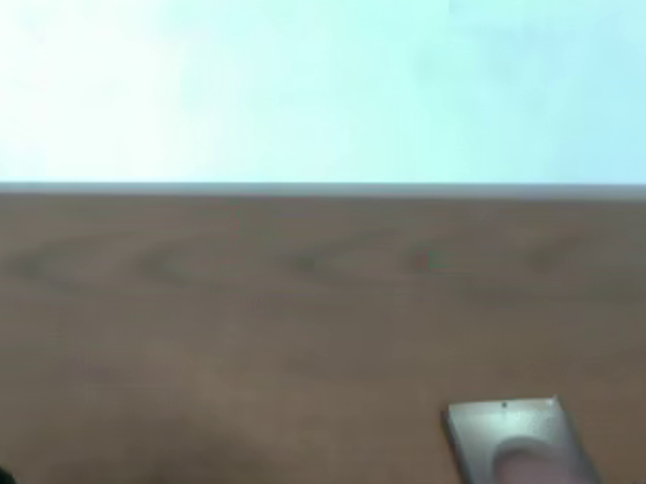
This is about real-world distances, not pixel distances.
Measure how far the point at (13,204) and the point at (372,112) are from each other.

Straight line: 11.3 in.

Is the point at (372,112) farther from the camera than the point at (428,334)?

Yes

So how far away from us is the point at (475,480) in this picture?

I'd say 14.9 in.

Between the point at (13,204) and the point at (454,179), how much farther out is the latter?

By about 4.0 in.

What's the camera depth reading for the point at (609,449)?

16.3 in.

